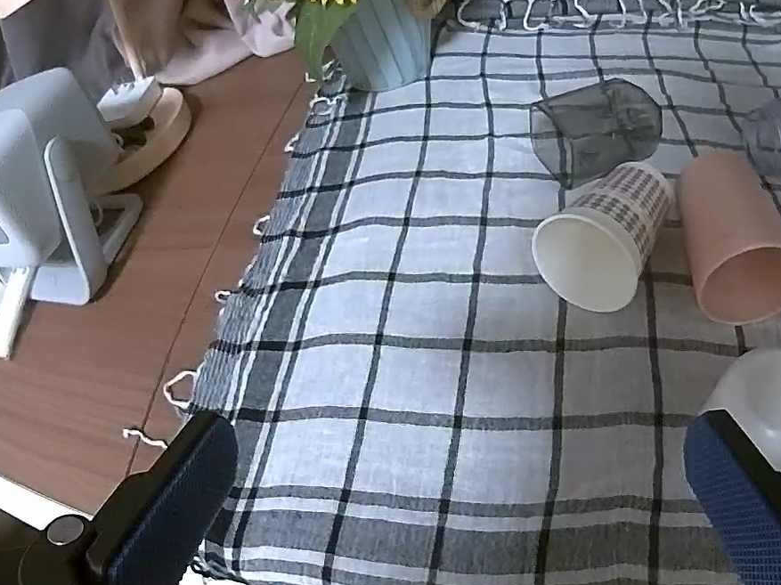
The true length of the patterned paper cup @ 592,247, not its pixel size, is 0.10 m.
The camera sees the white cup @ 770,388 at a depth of 0.23 m.
